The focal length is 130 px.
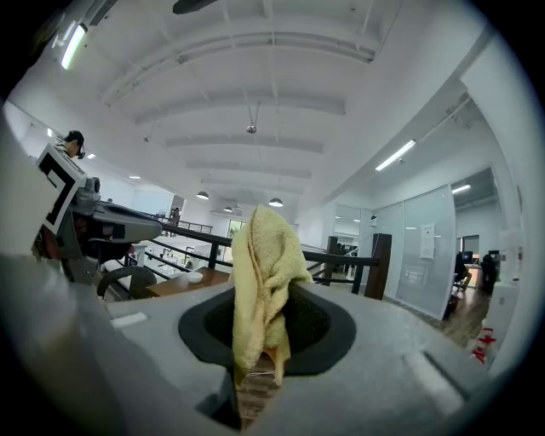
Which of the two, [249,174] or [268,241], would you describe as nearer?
[268,241]

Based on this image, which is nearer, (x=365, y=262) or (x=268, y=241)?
(x=268, y=241)

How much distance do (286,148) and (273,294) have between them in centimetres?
396.7

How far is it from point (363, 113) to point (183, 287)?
2724 mm

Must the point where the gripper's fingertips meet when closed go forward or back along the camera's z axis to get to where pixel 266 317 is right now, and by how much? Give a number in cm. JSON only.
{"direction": "back", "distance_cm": 3.6}

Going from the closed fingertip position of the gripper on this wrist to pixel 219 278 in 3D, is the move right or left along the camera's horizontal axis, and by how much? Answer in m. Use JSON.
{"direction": "left", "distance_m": 0.369}

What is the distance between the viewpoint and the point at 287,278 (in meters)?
0.075

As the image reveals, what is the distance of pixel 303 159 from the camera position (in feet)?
12.653

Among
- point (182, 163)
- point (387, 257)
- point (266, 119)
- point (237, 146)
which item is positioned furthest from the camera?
point (182, 163)

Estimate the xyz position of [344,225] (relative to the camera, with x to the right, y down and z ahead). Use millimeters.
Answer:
(2298, 296, 3699)

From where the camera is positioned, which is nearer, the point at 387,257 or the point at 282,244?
the point at 282,244

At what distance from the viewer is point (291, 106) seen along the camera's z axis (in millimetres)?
1984

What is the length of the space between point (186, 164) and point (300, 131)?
4833 millimetres

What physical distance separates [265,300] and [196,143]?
16.002ft

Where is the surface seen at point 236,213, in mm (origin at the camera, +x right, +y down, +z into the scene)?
(-1888, -134, 6878)

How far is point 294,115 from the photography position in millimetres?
2426

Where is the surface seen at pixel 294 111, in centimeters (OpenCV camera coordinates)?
(50.7, -226.1, 233.4)

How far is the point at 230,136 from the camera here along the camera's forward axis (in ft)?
10.964

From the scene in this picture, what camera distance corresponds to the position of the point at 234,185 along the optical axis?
5.722 m

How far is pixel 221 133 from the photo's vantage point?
322.0cm

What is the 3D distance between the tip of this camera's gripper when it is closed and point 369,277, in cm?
153.8

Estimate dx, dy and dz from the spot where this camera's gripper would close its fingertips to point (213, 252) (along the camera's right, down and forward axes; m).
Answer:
(-0.540, 0.296, 1.033)

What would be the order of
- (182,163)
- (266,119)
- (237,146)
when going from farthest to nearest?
1. (182,163)
2. (237,146)
3. (266,119)

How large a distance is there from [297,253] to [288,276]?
16 mm

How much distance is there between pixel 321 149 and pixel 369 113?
2.186m

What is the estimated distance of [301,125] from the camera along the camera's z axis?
2.696 m

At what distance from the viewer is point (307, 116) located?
237.0 centimetres
